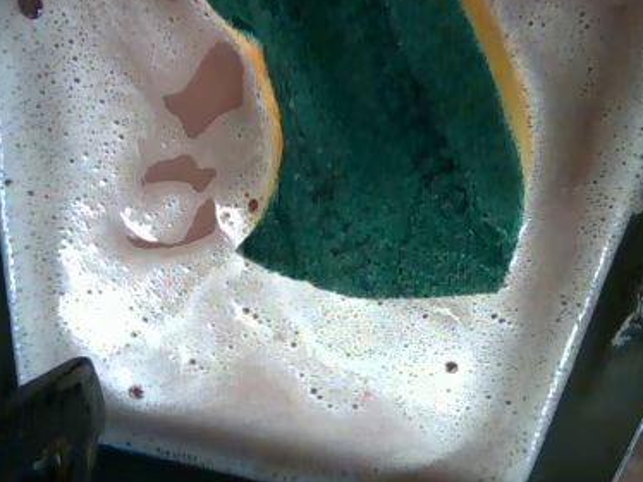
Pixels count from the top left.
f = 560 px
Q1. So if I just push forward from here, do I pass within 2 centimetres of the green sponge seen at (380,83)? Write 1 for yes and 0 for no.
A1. 0

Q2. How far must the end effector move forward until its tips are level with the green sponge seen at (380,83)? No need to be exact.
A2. About 4 centimetres

